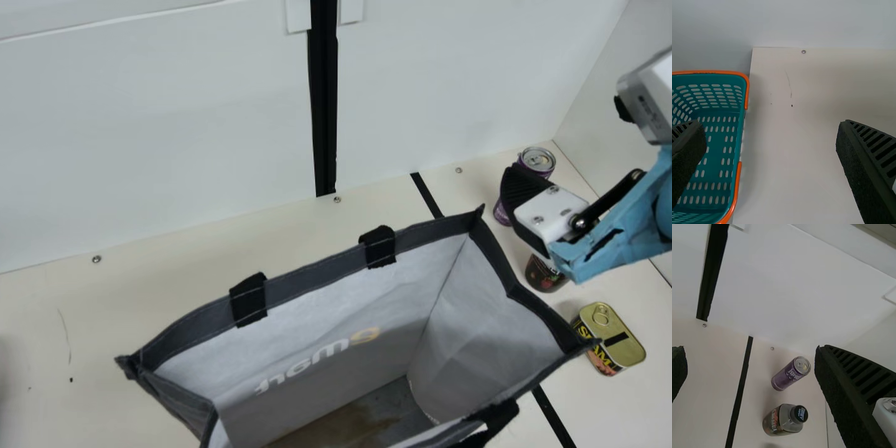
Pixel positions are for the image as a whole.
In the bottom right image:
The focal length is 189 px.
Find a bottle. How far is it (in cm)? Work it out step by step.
Location: (779, 420)
Edge pixels: (783, 404), (786, 434)
Span in the image = √((786 - 783)² + (434 - 404)²) = 30 px
Physical span ≈ 7.2 cm
Depth = focal length · physical span / span in the image = 189 · 7.2 / 30 = 45.4 cm
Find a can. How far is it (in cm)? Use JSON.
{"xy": [786, 375], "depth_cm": 54.6}
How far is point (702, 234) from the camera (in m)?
0.420
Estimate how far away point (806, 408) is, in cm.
63.2
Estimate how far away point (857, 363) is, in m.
0.091
